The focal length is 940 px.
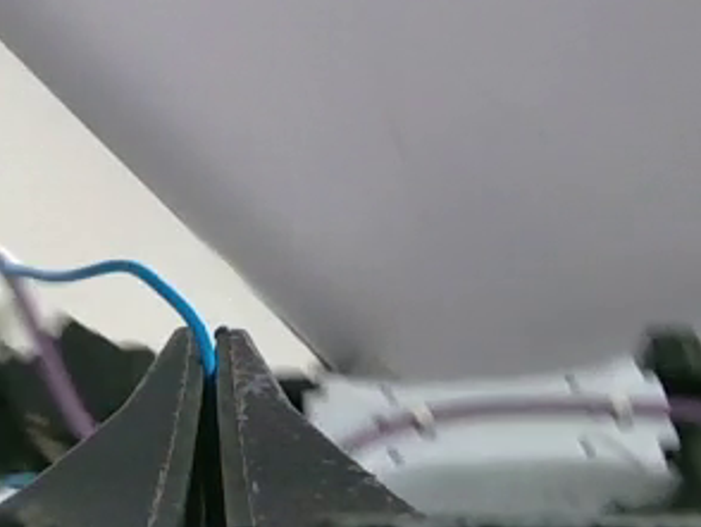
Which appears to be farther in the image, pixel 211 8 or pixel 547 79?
pixel 211 8

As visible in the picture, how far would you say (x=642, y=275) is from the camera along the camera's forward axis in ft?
2.742

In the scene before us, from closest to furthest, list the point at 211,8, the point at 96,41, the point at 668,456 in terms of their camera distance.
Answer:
the point at 668,456 → the point at 211,8 → the point at 96,41

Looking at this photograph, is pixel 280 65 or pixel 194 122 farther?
pixel 194 122

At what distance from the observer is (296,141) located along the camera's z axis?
89.2cm

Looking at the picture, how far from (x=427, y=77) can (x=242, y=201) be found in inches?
9.64

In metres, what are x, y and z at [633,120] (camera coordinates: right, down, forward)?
(0.219, -0.113, 0.767)

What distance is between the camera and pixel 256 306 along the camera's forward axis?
0.926 meters

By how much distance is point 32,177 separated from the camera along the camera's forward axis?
83.6 cm

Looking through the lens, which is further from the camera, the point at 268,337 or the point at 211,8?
the point at 268,337

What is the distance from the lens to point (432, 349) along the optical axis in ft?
3.148

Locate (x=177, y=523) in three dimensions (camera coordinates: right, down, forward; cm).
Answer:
(-1.4, 2.1, 7.5)

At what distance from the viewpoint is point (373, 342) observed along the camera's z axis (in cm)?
98.2

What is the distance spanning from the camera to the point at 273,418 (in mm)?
102

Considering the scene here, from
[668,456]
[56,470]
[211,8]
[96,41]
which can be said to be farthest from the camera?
[96,41]

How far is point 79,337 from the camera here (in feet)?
1.466

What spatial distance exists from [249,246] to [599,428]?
537mm

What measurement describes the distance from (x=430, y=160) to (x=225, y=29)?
0.736 feet

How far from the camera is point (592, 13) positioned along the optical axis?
0.734 meters

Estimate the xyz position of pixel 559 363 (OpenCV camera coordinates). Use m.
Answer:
(0.192, 0.093, 0.915)

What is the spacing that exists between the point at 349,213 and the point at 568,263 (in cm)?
20.6

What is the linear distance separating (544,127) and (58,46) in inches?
19.35

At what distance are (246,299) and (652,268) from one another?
1.210ft
